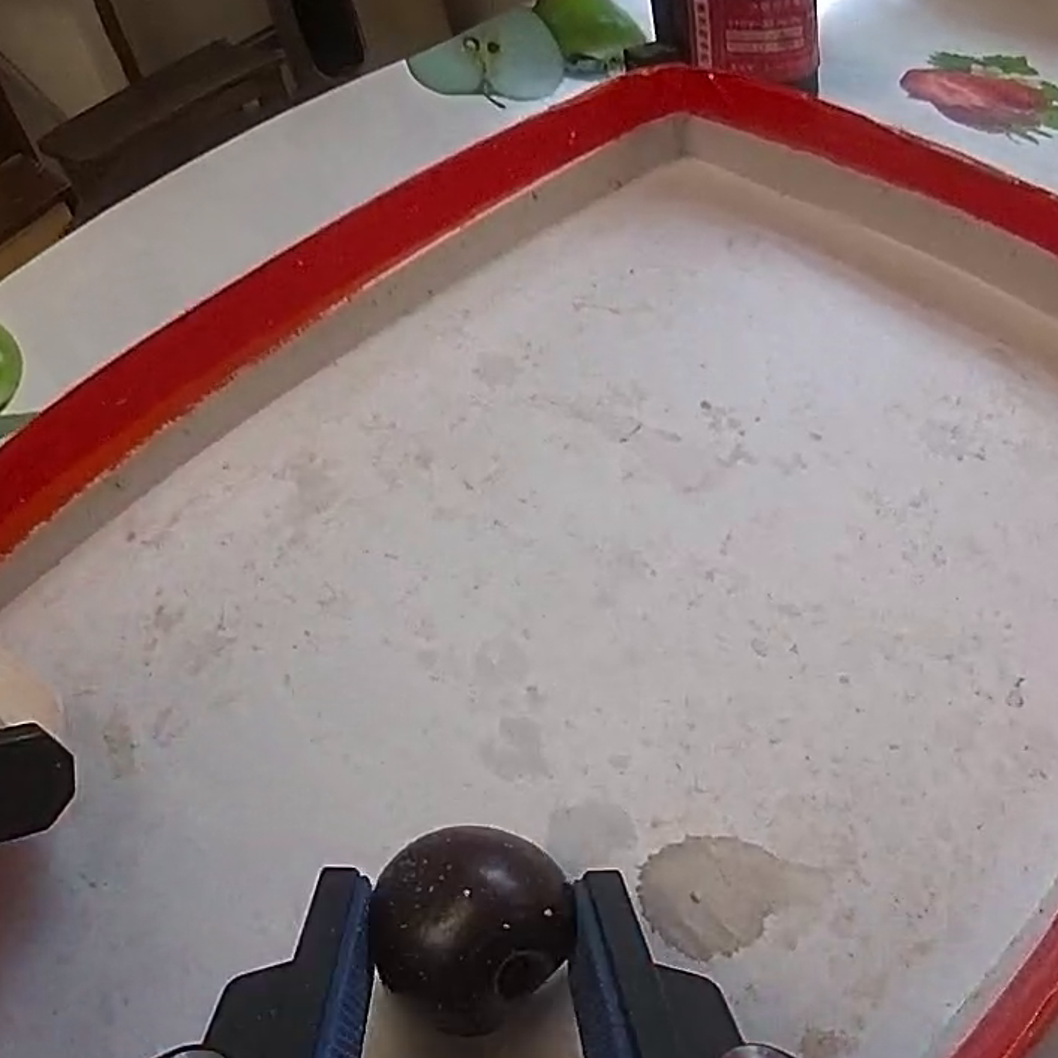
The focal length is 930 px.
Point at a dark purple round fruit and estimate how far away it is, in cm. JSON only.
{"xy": [471, 947], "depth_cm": 11.0}
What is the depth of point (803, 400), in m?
0.18
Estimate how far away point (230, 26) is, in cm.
164.9
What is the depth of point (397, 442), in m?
0.20
